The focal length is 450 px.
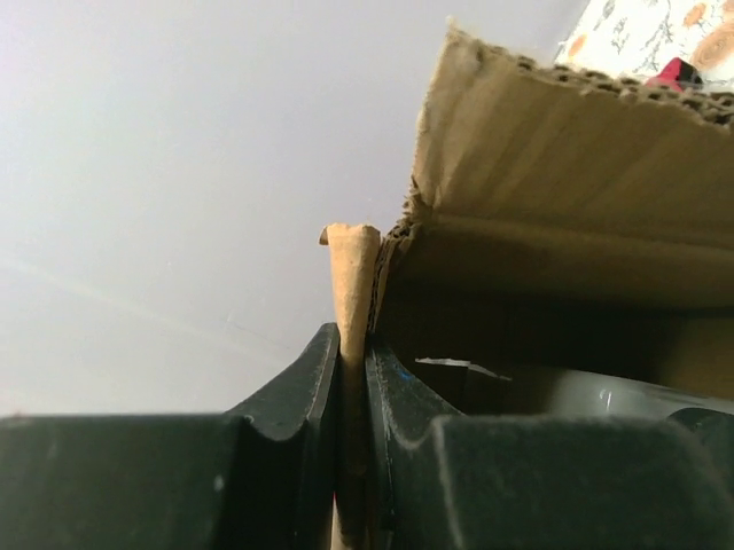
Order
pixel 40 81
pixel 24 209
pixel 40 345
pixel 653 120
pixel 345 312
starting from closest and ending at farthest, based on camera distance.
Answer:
pixel 653 120, pixel 345 312, pixel 40 81, pixel 24 209, pixel 40 345

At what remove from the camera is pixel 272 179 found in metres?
0.589

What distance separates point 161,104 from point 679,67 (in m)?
0.527

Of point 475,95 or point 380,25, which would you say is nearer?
point 475,95

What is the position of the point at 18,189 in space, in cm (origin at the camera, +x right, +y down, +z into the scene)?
(-42.3, -11.2, 55.4)

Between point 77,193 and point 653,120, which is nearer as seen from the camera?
point 653,120

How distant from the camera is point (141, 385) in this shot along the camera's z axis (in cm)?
65.9

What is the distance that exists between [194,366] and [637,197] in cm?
64.9

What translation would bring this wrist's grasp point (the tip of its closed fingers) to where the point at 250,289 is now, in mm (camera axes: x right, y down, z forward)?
(-150, -4, 484)

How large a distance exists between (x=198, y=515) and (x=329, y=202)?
1.935ft

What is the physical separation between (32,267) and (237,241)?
0.269 metres

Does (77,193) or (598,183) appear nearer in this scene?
(598,183)

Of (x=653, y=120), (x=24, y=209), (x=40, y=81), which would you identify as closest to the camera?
(x=653, y=120)

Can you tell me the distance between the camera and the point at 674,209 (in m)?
0.113

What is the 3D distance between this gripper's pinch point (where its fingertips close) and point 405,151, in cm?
49.2

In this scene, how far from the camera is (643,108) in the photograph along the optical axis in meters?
0.085

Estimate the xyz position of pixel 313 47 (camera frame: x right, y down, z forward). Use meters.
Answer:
(-0.054, -0.283, 0.545)

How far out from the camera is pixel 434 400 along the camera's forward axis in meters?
0.084

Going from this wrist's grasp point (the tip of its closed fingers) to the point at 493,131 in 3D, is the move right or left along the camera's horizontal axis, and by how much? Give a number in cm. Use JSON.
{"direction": "right", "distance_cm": 3.0}

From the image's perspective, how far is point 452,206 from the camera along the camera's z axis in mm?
122

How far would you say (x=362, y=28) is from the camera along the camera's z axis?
0.544m

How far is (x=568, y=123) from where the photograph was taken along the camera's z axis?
0.296ft

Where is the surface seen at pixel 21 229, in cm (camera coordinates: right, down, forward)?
(-43.1, -6.3, 56.9)

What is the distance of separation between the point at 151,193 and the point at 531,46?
52.5 centimetres

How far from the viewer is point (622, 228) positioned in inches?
4.90

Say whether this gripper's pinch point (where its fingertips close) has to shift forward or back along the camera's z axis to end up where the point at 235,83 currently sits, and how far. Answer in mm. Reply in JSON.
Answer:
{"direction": "forward", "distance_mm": 397}

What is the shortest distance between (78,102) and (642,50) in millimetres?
611
